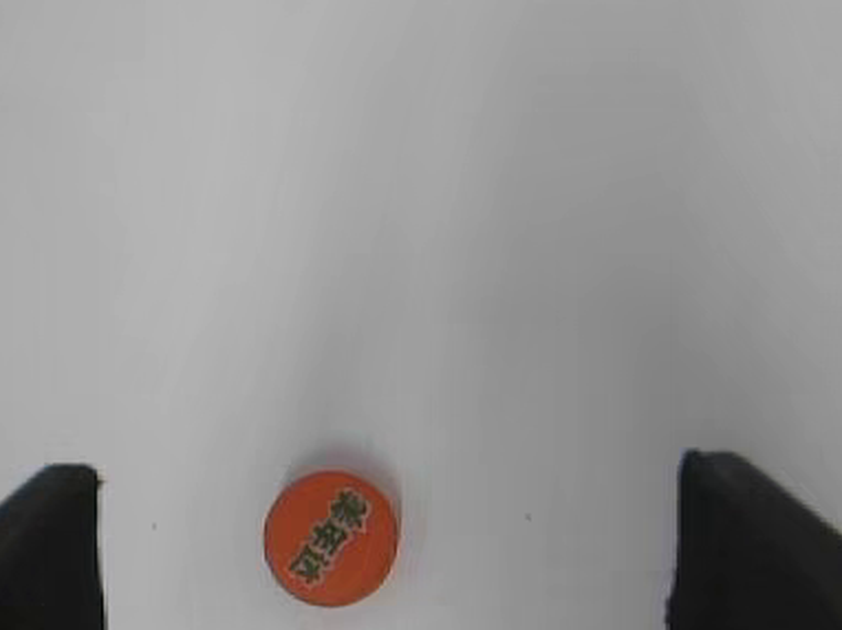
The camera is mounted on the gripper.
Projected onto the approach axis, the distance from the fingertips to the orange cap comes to 0.088 m.
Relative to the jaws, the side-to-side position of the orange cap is 0.011 m left.
